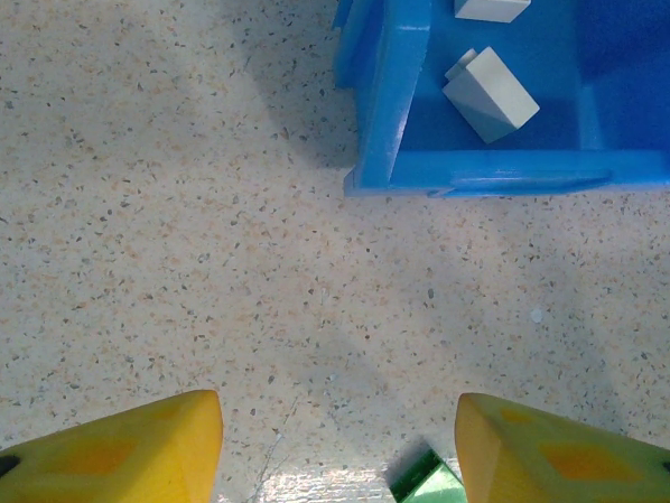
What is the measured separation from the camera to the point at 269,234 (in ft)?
0.728

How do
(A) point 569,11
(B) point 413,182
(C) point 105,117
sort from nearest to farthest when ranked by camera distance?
1. (B) point 413,182
2. (C) point 105,117
3. (A) point 569,11

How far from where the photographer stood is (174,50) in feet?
0.705

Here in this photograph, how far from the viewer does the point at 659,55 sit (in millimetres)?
194

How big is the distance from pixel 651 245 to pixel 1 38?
359mm

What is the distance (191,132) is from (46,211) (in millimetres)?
78

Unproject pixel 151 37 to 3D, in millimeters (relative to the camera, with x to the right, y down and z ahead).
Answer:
(-90, -105, 213)

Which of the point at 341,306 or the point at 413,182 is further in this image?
the point at 341,306

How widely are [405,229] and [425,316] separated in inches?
1.89

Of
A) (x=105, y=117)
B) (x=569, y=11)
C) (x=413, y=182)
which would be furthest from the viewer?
(x=569, y=11)

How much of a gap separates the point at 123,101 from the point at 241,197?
0.073 metres

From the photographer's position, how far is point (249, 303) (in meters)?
0.220

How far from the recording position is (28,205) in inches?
8.06

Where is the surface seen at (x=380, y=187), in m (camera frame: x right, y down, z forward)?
(0.018, -0.025, 0.174)

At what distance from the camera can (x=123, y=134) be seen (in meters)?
0.211

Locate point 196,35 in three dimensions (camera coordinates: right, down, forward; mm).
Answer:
(-69, -108, 216)

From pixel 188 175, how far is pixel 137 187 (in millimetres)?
25

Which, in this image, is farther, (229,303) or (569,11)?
(569,11)

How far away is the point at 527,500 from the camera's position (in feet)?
0.200

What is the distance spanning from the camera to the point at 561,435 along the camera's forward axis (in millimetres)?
70

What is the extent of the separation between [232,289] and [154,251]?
0.139 ft

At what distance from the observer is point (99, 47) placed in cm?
21.0
